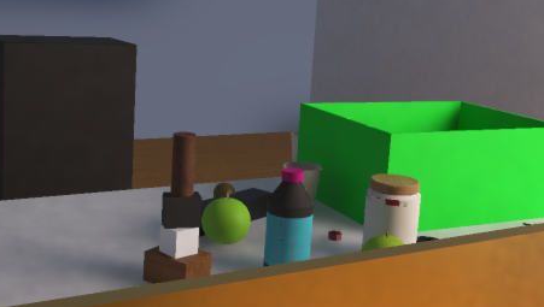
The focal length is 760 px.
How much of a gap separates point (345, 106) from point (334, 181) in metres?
0.204

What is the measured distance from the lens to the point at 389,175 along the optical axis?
114.2 cm

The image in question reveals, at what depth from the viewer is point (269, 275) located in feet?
1.952

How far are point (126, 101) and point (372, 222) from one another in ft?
6.465

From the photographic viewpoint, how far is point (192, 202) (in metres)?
0.980

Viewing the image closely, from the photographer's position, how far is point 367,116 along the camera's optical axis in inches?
60.67

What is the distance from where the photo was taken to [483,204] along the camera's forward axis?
1.333 meters

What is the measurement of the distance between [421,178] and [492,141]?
15.8 cm

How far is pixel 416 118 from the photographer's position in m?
1.599

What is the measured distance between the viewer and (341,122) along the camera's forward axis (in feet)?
4.395

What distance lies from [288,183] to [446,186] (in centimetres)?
37.6

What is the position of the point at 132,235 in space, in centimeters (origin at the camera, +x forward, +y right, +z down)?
(117.5, -21.3, 12.5)

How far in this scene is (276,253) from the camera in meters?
1.033

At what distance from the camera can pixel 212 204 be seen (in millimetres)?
1146

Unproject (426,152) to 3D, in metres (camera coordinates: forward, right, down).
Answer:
(1.251, 0.254, -0.002)

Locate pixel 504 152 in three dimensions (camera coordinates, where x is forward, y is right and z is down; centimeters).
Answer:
(133.0, 40.8, -0.2)

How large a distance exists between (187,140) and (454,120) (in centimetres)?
85.3
